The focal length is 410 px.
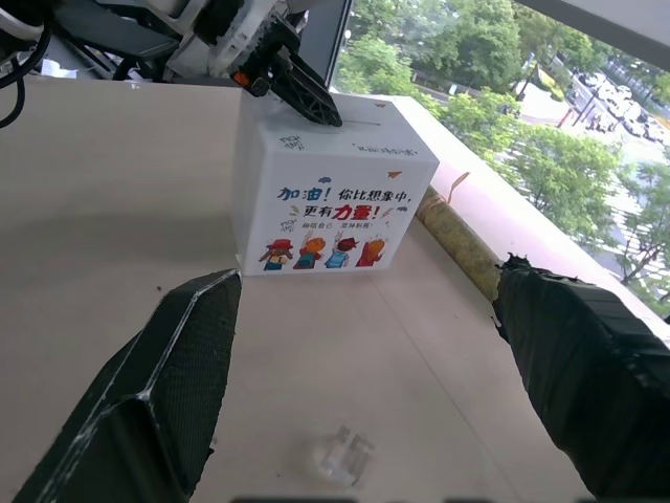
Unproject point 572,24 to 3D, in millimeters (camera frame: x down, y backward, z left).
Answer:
(-381, -718, -429)

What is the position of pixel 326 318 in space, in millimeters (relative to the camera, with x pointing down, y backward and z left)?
(79, -422, 4)

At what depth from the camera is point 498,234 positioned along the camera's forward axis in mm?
611

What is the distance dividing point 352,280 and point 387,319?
6.3 centimetres

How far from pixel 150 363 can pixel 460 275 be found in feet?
1.69

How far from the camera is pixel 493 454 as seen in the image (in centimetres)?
35.9

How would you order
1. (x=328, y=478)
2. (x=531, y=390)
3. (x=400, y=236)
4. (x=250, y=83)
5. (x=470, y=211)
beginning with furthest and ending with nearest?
(x=470, y=211) > (x=400, y=236) > (x=250, y=83) > (x=328, y=478) > (x=531, y=390)

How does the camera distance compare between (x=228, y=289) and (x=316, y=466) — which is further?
(x=316, y=466)

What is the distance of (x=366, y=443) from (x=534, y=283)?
0.948 ft

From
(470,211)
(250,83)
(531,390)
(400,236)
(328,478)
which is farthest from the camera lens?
(470,211)

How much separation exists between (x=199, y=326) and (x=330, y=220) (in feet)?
1.20

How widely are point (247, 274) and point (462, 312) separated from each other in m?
0.26

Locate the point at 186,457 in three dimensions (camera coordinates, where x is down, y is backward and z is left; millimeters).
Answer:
(37, -68, 24)

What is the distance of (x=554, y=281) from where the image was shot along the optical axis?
83 mm

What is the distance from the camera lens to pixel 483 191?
0.70m

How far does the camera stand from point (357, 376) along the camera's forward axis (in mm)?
379

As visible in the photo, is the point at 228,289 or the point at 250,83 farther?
the point at 250,83

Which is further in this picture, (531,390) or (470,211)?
(470,211)

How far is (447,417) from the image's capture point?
0.37m

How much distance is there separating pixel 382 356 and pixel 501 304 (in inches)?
12.56

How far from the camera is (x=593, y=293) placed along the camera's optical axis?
0.08 m

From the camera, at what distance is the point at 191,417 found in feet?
0.23

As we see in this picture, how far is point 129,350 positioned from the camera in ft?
0.21
